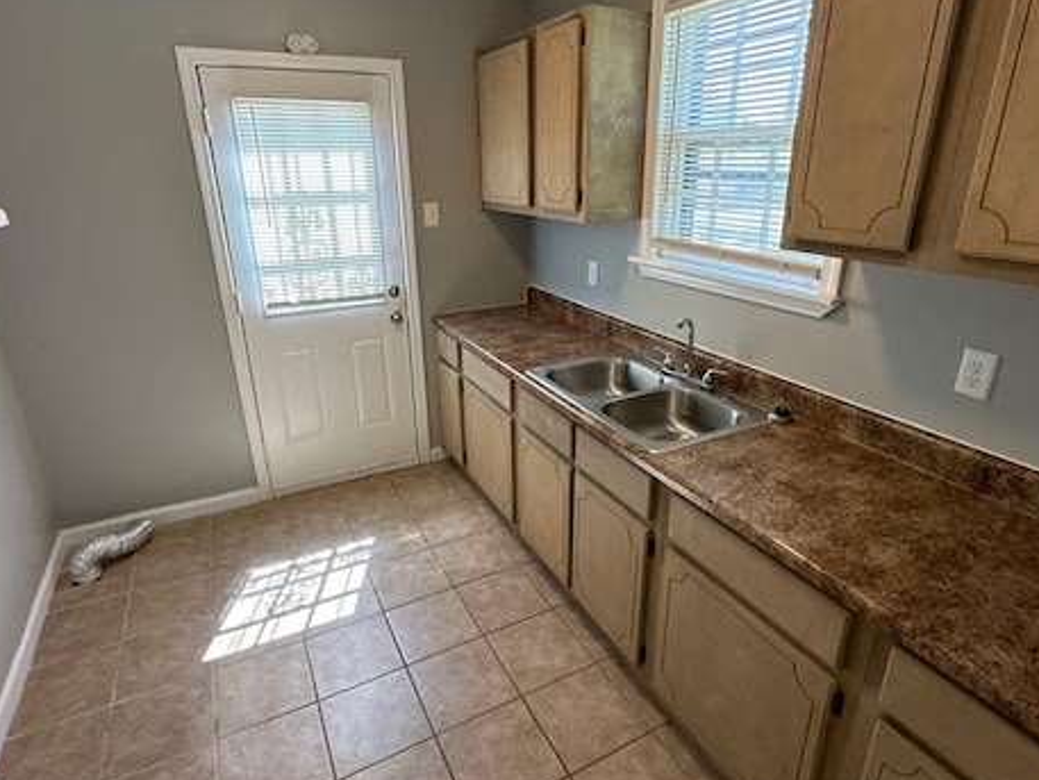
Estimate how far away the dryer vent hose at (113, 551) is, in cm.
250.5
